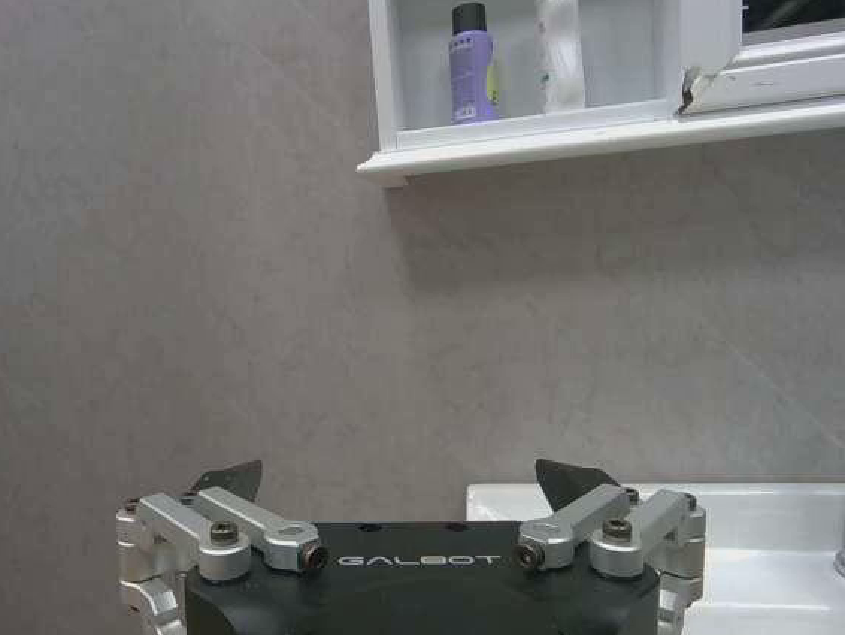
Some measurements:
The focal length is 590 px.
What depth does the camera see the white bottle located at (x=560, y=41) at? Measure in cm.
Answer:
55.2
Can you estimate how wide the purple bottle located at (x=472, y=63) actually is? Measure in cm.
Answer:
4.3
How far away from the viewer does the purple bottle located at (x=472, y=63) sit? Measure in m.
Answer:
0.581
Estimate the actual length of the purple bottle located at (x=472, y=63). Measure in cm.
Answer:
11.7
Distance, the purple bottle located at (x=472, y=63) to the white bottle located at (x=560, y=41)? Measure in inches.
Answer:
3.3
